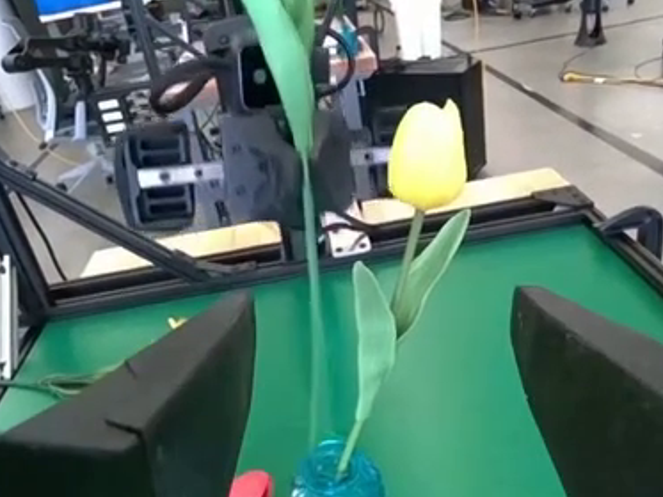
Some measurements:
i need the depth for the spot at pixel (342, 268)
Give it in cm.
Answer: I'd say 75.5 cm.
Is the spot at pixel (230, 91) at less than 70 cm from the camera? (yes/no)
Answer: yes
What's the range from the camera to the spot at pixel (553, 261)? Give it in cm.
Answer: The depth is 68.9 cm.
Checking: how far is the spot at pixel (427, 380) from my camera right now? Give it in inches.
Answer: Depth: 21.9 in.
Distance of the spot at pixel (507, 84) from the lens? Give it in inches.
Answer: Looks like 154.6 in.
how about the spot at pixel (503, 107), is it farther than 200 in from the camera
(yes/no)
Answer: no
